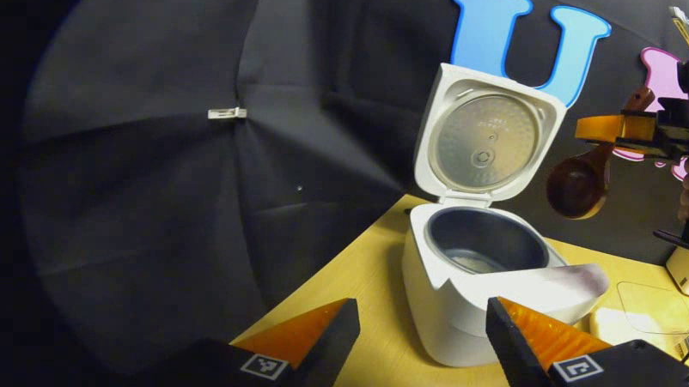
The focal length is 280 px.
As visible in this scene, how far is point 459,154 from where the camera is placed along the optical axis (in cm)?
41.6

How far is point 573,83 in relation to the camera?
1.178 ft

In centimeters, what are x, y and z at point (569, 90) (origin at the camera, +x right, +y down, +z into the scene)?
(42.7, -23.7, 37.1)

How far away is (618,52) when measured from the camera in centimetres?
26.0

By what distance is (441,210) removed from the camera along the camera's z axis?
43.2 centimetres

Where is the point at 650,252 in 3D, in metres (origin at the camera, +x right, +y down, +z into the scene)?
(0.868, 0.231, 0.407)

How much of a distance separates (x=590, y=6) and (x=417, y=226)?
59.9 centimetres

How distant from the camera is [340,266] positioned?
1.641 feet

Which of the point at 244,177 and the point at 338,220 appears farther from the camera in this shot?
the point at 338,220

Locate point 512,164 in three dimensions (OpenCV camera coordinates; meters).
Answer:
(0.295, -0.059, 0.419)

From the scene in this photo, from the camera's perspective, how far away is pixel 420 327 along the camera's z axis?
0.309 meters

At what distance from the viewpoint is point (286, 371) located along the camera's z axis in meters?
0.075

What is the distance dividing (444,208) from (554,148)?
308 millimetres

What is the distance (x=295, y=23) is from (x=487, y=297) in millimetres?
729

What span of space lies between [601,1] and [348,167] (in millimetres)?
788

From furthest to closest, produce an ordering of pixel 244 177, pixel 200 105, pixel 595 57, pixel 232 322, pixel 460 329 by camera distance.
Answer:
pixel 232 322 → pixel 244 177 → pixel 200 105 → pixel 595 57 → pixel 460 329

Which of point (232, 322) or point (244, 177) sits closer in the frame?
point (244, 177)

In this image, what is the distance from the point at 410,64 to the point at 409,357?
61.7 centimetres

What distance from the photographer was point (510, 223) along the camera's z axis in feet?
1.362

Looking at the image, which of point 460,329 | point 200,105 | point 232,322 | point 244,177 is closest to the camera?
point 460,329

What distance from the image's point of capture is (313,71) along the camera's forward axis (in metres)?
0.639

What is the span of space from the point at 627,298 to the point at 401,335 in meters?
0.458

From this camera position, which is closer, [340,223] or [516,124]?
[516,124]
